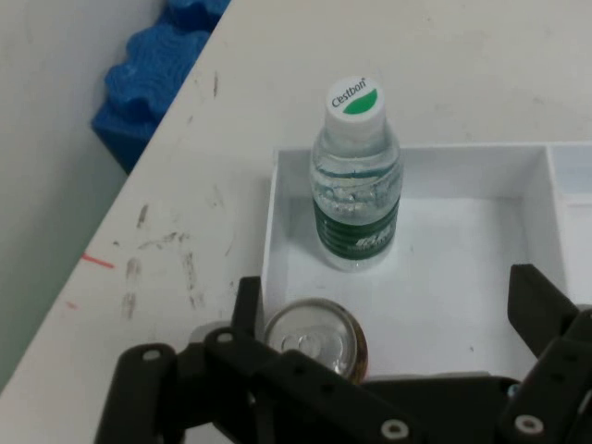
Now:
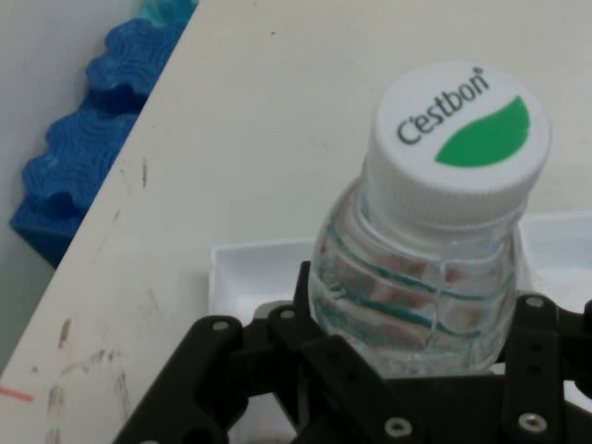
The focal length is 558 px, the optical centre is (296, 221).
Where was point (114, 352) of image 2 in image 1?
[184, 235]
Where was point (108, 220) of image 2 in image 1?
[182, 124]
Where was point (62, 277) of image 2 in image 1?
[141, 169]
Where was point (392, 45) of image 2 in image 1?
out of view
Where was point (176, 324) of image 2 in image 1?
[237, 217]
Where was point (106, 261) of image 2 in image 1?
[179, 159]
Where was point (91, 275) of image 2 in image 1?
[166, 169]
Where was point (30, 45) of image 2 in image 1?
out of view
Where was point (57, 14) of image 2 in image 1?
out of view
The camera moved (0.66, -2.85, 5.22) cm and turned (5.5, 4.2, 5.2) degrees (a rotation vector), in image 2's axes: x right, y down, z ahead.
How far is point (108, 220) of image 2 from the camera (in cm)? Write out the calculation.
Match in image 1: (182, 124)
Lens distortion: small
Corrected for the turn = (182, 124) rotated by (-5.5, -4.2, -5.2) degrees = (134, 190)
Parallax in y = 190 - 220 = -30 px
Pixels from centre = 190 - 221 = -31 px
Depth = (focal length × move down - pixels from centre × move ahead) / parallax = (558 × (-2.85) - (-31) × 5.22) / (-30) = (-1590.3 - (-161.82)) / (-30) = -1428.48 / (-30) = 47.6 cm
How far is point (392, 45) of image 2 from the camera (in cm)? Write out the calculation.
Match in image 1: out of view, so can't triangulate
Estimated depth ≈ 55.5 cm
